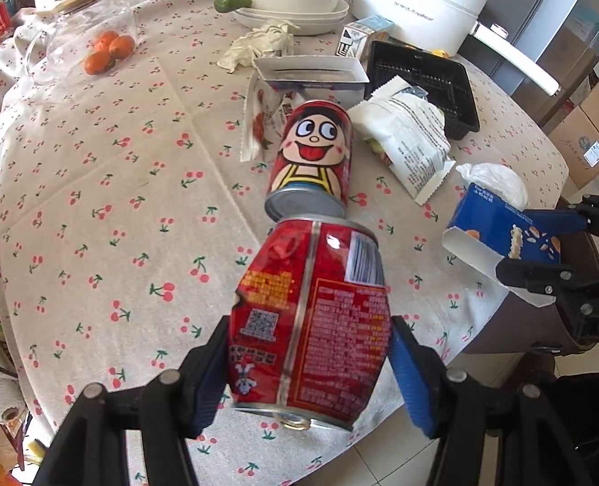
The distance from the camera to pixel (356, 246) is 11 cm.
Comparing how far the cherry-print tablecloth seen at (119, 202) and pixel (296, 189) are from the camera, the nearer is pixel (296, 189).
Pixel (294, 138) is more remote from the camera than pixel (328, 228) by 6 cm.
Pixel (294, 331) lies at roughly 10 cm from the camera.
